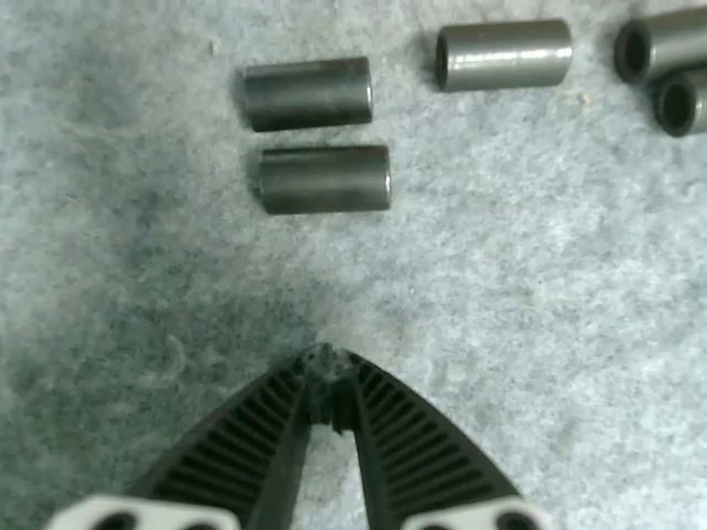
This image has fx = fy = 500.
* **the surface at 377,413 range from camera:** 0.103 m
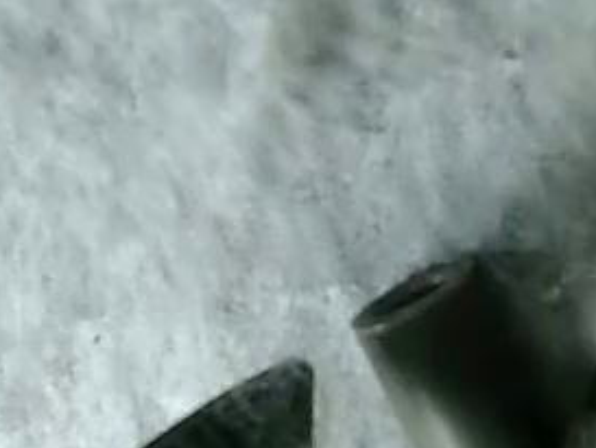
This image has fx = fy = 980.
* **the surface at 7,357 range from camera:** 0.174 m
